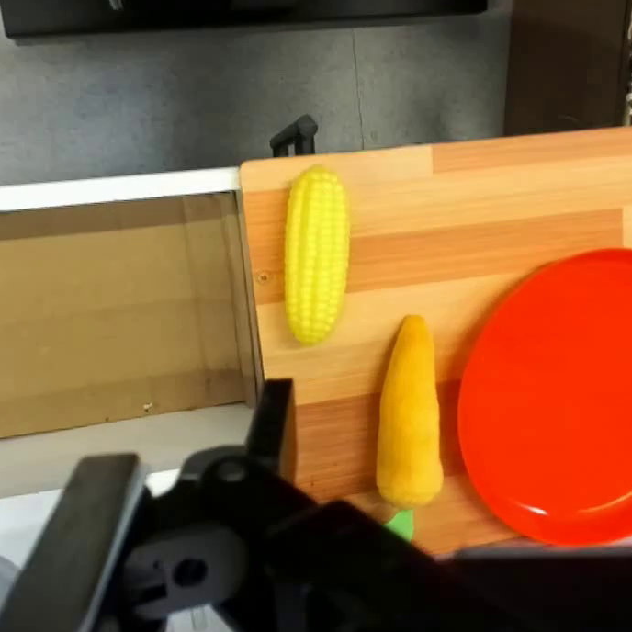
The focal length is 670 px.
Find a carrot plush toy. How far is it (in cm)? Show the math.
Pixel: (409, 413)
Edges: (379, 427), (439, 427)
Apparent size = 439 - 379 = 60 px
True size ~ 3.3 cm
Depth = focal length * true size / apparent size = 670 * 3.3 / 60 = 36.9 cm
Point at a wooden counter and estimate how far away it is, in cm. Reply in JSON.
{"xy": [480, 210], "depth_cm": 38.1}
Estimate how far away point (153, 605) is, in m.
0.112
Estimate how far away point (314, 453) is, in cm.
38.7
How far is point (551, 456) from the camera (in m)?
0.414
